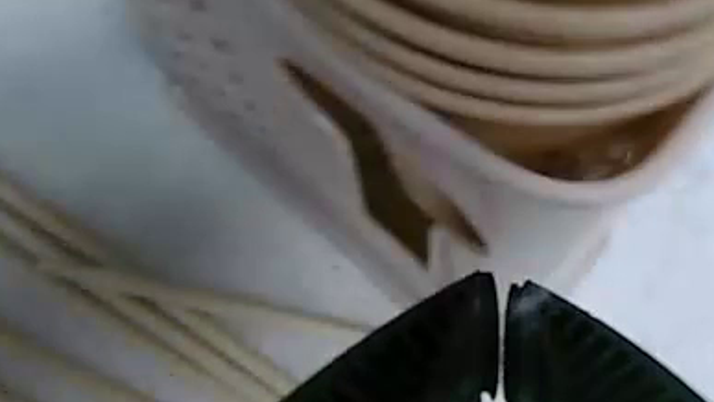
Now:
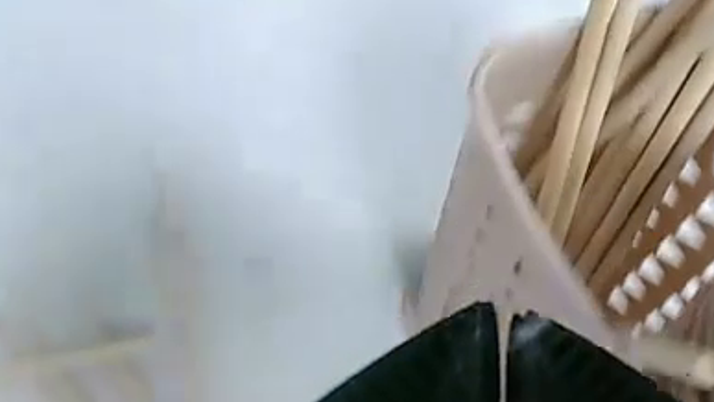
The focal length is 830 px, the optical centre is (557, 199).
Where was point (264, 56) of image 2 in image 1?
out of view
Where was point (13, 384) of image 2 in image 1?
out of view
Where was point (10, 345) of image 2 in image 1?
out of view
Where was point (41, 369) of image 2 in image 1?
out of view
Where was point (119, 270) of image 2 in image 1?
out of view
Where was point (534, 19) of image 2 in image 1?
out of view
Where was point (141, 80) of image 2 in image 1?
out of view
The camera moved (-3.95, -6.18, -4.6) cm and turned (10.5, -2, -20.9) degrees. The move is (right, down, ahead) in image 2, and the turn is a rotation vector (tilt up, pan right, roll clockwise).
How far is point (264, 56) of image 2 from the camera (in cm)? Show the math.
Match in image 1: out of view, so can't triangulate
Depth by eye: about 35.2 cm
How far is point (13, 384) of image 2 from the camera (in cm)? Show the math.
Match in image 1: out of view, so can't triangulate
Depth by eye: about 27.0 cm
